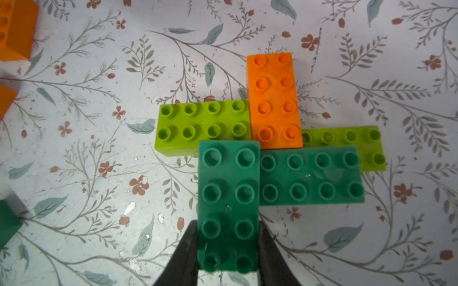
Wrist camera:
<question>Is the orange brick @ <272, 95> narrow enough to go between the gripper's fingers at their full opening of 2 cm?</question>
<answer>no</answer>
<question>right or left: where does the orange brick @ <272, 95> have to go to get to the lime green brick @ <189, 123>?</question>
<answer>left</answer>
